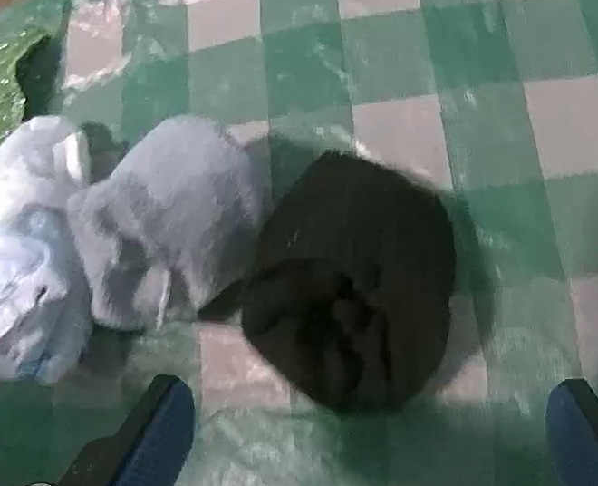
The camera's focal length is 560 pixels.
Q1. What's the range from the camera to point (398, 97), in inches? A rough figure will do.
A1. 7 inches

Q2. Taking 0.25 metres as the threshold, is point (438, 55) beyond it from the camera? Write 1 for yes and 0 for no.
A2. 0

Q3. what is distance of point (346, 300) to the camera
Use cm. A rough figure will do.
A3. 13 centimetres

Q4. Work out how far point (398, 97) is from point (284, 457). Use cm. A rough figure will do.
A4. 12 centimetres

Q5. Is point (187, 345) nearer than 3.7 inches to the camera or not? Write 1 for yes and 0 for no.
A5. 0

